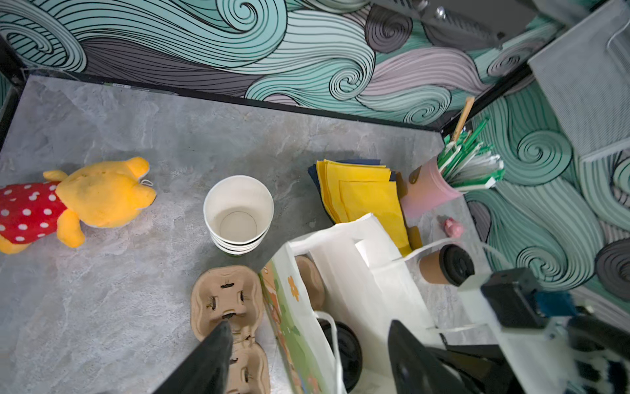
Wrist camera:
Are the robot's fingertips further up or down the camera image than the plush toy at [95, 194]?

down

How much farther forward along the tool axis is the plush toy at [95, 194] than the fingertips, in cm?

24.8cm

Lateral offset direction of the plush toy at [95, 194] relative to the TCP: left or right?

left

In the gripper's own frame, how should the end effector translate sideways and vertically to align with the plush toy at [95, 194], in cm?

left: 32.3cm / down: 5.2cm

